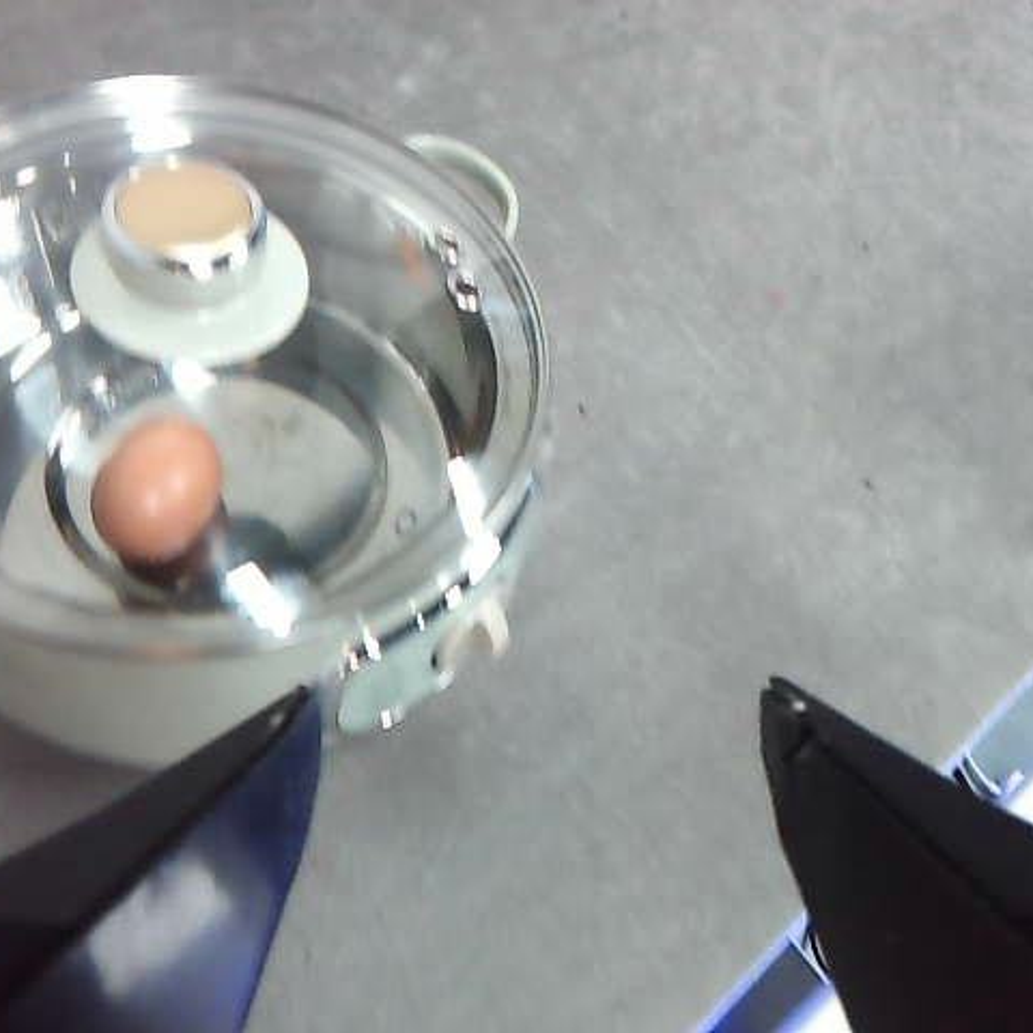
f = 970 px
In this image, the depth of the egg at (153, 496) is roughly 14 inches.
